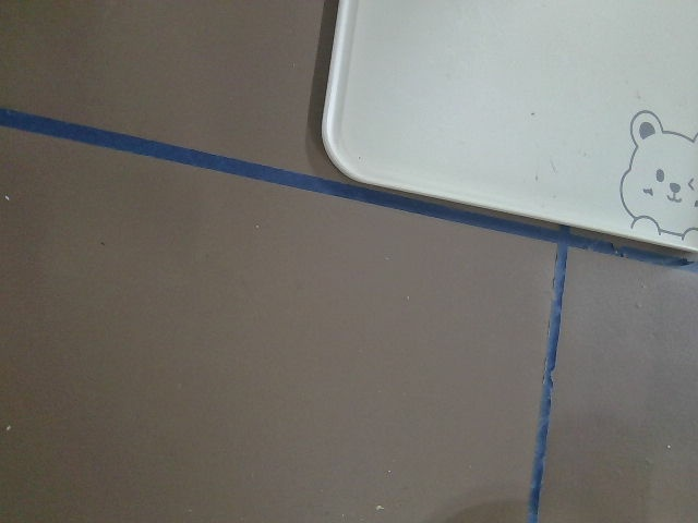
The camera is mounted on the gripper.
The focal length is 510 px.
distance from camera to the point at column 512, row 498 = 36.6 centimeters.
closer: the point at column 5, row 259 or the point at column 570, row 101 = The point at column 5, row 259.
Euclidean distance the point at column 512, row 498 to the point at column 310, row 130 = 29.6 centimeters.
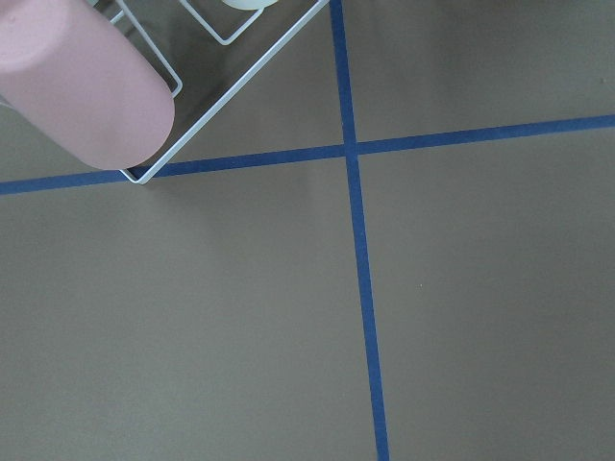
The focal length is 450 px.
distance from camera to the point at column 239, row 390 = 36.4 centimeters.
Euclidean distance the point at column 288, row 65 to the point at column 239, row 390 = 26.4 centimeters.
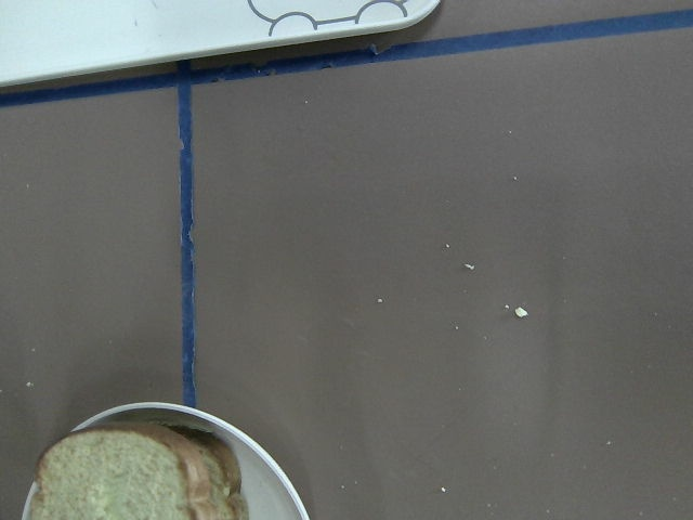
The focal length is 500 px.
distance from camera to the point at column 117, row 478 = 25.3 centimeters.
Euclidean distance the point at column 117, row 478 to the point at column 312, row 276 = 15.1 centimeters.
